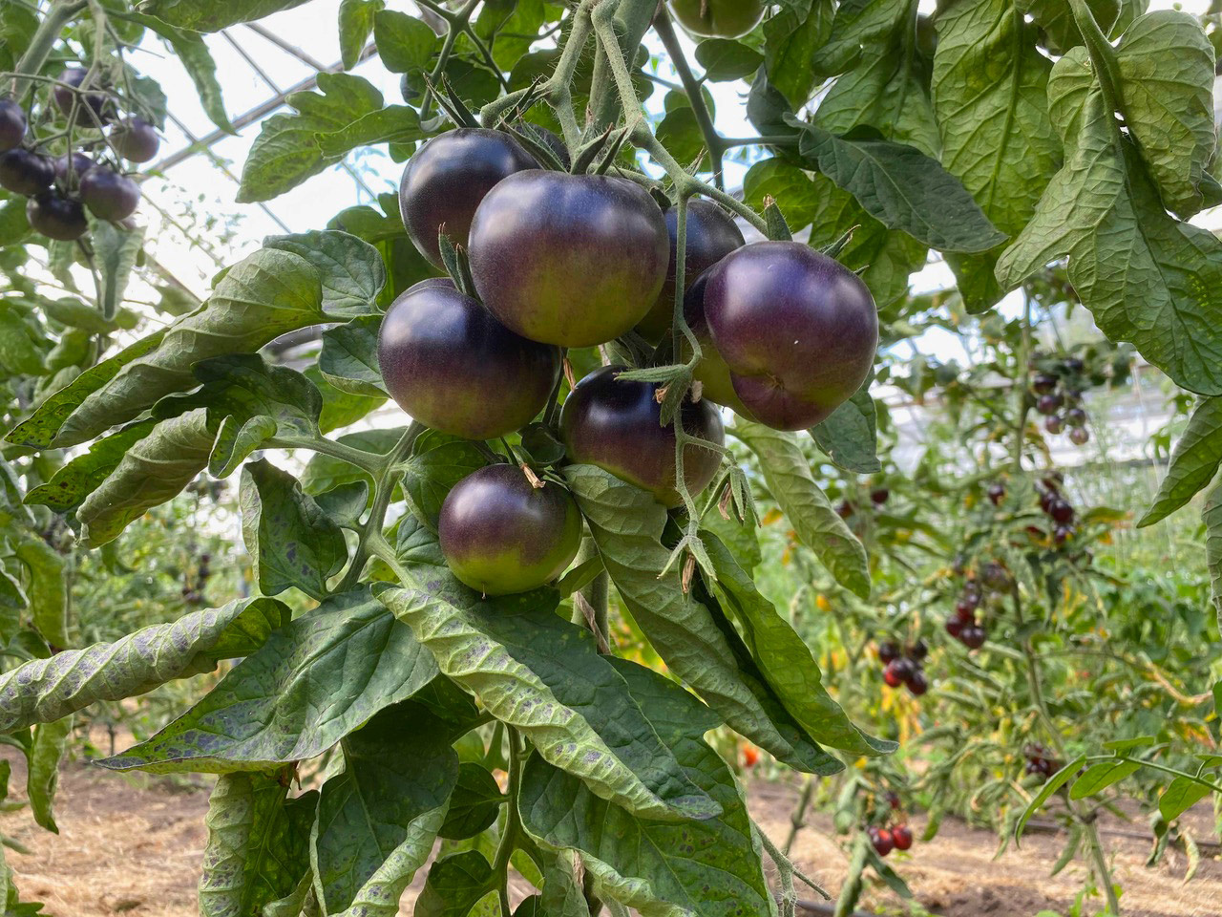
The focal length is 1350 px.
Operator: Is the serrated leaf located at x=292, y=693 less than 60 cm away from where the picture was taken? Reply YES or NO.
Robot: YES
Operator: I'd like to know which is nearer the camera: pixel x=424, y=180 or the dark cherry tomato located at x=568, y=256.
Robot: dark cherry tomato located at x=568, y=256
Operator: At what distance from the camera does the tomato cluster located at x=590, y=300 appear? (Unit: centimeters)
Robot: 33.6
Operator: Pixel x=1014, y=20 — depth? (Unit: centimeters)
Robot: 45.2
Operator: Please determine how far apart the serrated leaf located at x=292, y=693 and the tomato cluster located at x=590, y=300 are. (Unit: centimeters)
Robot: 12.2
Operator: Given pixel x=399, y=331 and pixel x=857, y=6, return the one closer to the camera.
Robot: pixel x=399, y=331
